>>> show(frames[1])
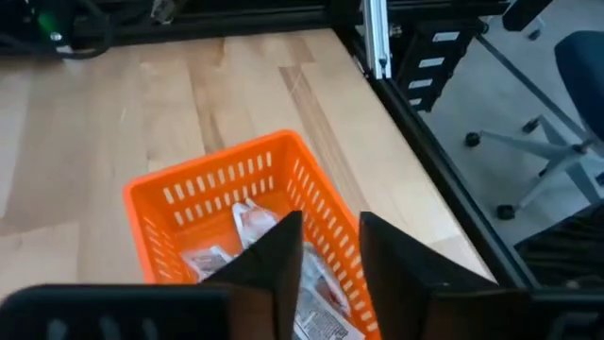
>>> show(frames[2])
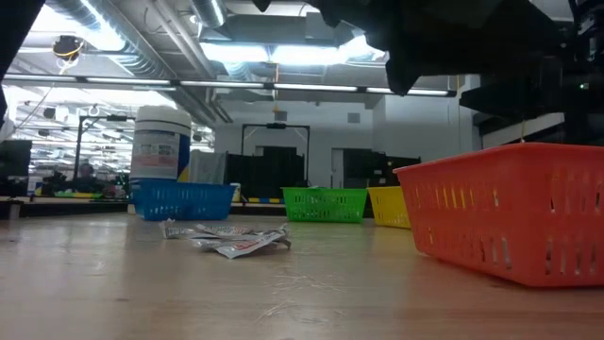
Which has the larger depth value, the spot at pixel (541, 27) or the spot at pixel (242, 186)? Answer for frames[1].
the spot at pixel (541, 27)
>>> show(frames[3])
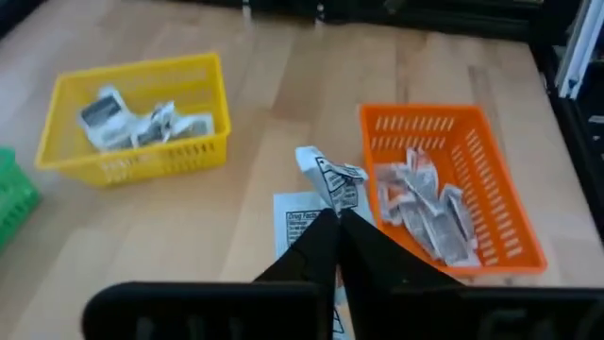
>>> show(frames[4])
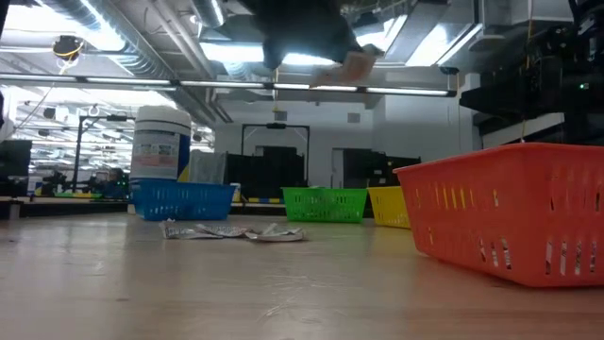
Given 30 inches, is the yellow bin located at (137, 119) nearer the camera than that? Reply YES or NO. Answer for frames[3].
YES
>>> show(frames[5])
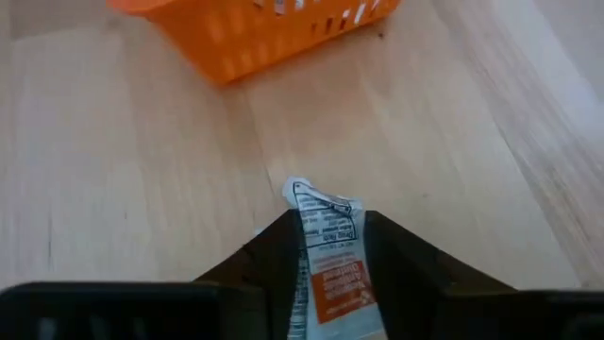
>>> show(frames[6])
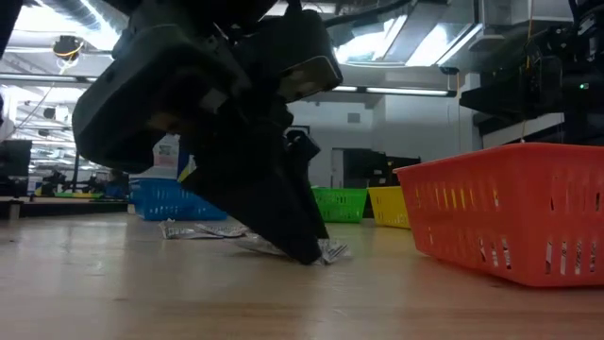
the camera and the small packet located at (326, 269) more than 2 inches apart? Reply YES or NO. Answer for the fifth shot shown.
YES
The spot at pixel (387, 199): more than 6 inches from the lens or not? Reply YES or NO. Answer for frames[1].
YES
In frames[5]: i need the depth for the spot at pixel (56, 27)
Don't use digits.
five inches
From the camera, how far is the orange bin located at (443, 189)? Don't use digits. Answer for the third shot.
eleven inches
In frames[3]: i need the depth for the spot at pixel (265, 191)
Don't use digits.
twelve inches
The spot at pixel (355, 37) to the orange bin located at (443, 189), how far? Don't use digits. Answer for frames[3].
ten inches
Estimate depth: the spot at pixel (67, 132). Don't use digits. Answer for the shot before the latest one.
five inches
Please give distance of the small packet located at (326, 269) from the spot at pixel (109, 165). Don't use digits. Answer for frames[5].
four inches
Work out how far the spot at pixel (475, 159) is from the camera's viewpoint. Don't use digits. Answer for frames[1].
fifty-seven inches
